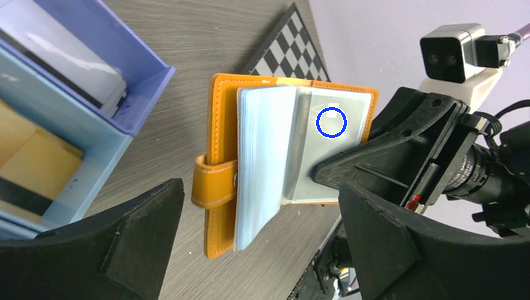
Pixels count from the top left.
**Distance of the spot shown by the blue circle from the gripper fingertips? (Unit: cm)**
Looks like 8.2 cm.

